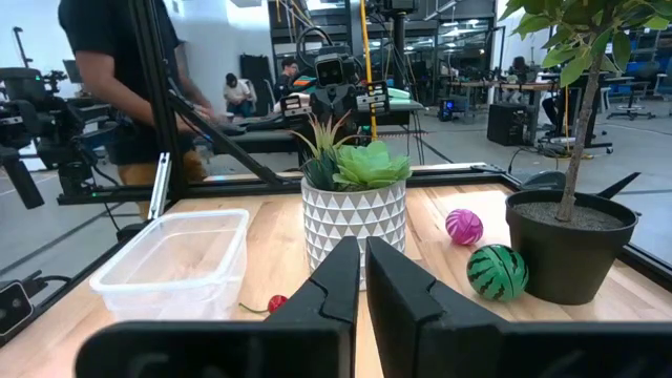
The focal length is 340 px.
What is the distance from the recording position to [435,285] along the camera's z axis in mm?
72

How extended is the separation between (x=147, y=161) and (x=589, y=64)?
0.903 metres

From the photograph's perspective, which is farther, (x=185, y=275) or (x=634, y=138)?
(x=634, y=138)

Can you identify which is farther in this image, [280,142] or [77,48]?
[280,142]

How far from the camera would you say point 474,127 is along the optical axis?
200.56 inches

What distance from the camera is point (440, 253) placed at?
1.588 feet

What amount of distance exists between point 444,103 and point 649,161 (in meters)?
2.359

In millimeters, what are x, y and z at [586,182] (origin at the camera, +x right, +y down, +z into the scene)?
(2092, -79, 2802)

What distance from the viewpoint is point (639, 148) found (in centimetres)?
368.0

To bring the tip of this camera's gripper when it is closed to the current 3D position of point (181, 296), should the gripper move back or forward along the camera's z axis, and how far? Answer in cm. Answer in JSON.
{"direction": "forward", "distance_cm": 19.7}

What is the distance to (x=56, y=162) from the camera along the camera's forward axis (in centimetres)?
75.7

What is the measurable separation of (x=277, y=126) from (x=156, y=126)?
0.566 metres

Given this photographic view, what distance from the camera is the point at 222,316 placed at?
0.343 m

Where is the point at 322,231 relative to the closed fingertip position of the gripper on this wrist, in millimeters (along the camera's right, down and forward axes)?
(-25, 29, 297)

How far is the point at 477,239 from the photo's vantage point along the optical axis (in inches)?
19.80

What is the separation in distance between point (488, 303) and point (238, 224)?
1.041ft

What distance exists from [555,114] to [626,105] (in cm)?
161.8

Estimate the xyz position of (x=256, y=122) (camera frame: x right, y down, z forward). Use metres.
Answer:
(-0.291, -0.259, 1.274)

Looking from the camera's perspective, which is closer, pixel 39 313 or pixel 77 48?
pixel 39 313

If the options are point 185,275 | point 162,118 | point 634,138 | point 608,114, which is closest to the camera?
point 185,275

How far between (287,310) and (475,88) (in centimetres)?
531.8

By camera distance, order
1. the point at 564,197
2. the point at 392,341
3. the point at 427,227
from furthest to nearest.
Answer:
the point at 427,227 > the point at 564,197 > the point at 392,341

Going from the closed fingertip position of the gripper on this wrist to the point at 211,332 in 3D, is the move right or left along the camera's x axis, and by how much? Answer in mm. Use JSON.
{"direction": "left", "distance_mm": 23}

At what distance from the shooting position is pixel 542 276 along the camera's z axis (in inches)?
14.66

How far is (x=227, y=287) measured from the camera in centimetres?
34.2

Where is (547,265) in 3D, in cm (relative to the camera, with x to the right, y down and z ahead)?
(22.8, 7.9, 36.2)

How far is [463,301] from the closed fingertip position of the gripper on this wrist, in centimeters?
4.7
